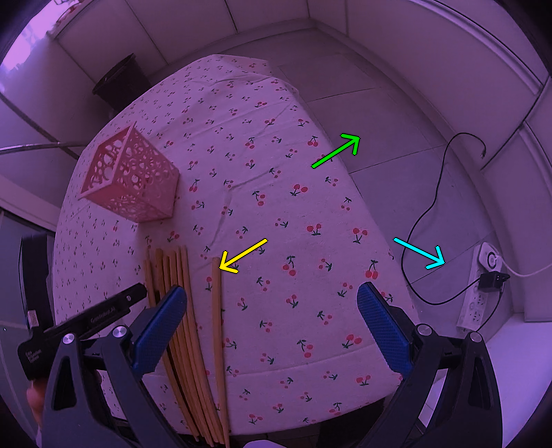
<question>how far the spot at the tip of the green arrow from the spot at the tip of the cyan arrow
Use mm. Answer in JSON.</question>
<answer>{"result_mm": 395}</answer>
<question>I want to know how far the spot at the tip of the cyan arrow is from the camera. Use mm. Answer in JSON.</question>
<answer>{"result_mm": 376}</answer>
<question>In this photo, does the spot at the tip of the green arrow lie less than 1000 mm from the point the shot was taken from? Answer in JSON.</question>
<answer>{"result": true}</answer>
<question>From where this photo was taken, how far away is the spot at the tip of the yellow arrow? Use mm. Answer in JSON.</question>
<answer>{"result_mm": 208}</answer>
